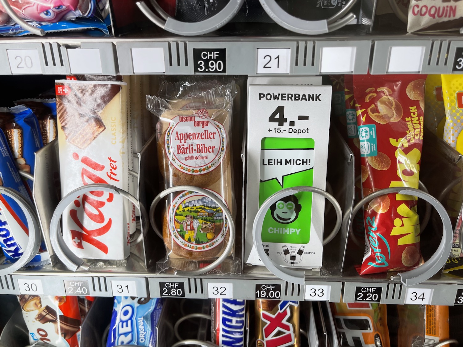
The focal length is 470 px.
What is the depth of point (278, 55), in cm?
32.7
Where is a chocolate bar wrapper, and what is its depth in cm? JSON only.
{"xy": [94, 164], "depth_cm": 37.4}
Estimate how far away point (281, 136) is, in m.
0.36
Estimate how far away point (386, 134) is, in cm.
37.2
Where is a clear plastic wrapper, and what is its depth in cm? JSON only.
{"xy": [195, 167], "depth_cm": 36.6}
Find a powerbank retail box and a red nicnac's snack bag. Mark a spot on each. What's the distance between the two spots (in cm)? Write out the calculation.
Powerbank retail box: at (288, 167), depth ≈ 36.7 cm
Red nicnac's snack bag: at (390, 166), depth ≈ 37.2 cm
Offset in the image plane ≈ 8.1 cm
Depth offset = 37.2 − 36.7 = 0.5 cm
Total distance = √(offset in the image plane² + depth offset²) = √(8.1² + 0.5²) = 8.1 cm
